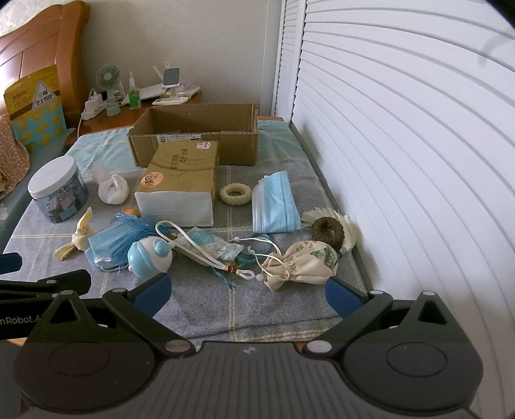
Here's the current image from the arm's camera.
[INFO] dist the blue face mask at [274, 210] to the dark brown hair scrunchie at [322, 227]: 6.8 cm.
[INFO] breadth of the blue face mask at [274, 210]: 5.3 cm.
